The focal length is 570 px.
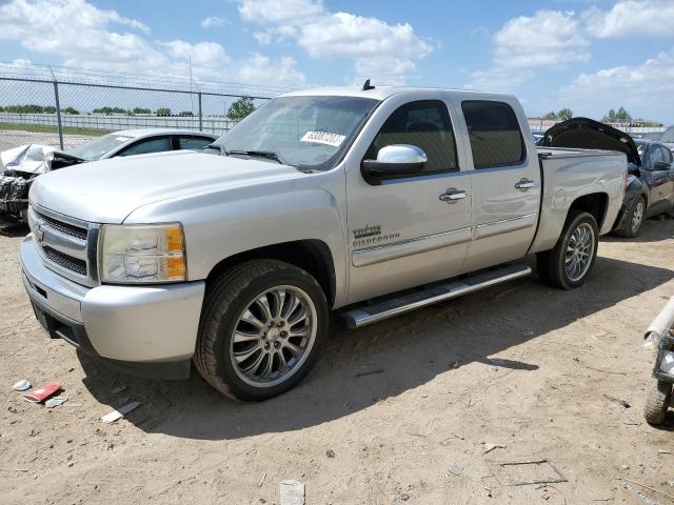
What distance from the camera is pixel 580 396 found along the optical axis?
379 centimetres

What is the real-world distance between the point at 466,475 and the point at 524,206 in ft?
9.24

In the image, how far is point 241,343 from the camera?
3.52m

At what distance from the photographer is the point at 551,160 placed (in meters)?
5.33

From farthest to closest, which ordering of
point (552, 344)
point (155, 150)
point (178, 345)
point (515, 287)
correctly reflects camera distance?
point (155, 150) → point (515, 287) → point (552, 344) → point (178, 345)

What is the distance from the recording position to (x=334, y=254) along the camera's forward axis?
146 inches

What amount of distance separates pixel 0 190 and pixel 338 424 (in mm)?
6309

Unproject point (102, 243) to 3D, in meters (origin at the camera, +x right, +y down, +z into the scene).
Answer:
(-1.23, -0.05, 2.98)

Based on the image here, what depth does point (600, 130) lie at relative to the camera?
8.38 metres

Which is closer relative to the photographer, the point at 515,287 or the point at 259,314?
the point at 259,314

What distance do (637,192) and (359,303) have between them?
685 cm

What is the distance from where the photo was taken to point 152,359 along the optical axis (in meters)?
3.08

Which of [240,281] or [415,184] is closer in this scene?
[240,281]

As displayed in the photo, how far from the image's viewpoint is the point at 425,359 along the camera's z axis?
13.9 feet

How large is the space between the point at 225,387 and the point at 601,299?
4.17 metres

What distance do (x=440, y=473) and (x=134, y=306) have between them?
1.80 metres

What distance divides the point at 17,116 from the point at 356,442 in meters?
25.9

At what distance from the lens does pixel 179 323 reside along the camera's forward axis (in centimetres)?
305

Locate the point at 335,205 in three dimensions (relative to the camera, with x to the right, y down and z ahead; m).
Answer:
(-0.01, -0.30, 3.65)

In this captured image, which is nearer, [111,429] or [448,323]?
[111,429]

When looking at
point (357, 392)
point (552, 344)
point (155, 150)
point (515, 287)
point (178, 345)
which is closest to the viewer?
point (178, 345)

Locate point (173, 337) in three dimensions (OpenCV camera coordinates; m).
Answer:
(-0.88, 0.46, 3.06)

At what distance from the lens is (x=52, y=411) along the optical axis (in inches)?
134
